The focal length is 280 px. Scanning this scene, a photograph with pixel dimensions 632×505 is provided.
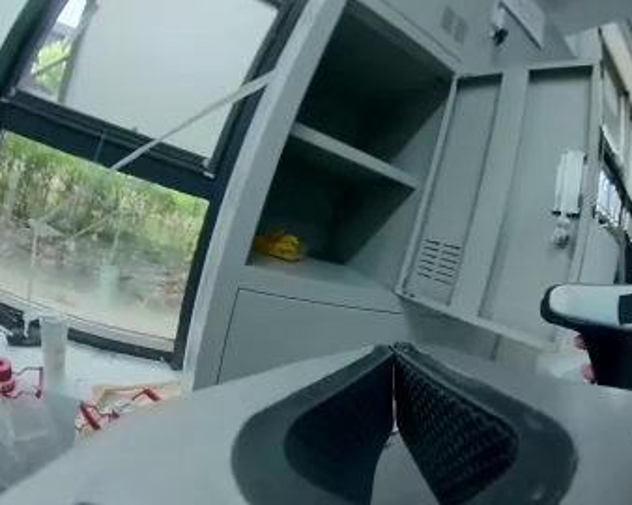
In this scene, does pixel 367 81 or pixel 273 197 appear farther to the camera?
pixel 273 197

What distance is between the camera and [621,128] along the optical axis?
2464 millimetres

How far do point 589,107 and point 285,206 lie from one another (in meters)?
0.695

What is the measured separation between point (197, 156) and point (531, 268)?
1.016 metres

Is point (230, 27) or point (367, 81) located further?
point (230, 27)

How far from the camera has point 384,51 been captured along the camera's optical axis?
0.421 meters

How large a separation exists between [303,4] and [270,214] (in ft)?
2.896

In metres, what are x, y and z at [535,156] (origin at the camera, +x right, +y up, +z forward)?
(0.307, 0.131, 0.305)

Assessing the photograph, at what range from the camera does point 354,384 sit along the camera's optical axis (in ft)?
0.288

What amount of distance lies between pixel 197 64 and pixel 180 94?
0.433 ft

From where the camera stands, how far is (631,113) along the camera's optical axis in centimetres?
261.1

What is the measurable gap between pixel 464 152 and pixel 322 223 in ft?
1.535

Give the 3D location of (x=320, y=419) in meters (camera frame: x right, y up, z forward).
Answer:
(0.000, -0.047, 0.076)

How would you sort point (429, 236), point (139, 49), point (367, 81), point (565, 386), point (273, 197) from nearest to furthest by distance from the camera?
point (565, 386), point (429, 236), point (367, 81), point (273, 197), point (139, 49)

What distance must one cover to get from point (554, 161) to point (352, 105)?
600mm

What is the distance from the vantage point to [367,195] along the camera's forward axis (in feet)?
2.129

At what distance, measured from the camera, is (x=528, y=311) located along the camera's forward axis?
29.2 centimetres

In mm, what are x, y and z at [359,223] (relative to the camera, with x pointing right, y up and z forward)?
(101, 67, 650)

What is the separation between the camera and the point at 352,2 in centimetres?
33.1

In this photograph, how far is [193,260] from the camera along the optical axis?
98.6 centimetres

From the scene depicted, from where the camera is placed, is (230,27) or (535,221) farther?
(230,27)

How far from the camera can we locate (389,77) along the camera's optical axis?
20.00 inches

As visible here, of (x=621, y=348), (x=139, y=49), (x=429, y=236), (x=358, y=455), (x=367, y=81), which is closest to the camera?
(x=358, y=455)
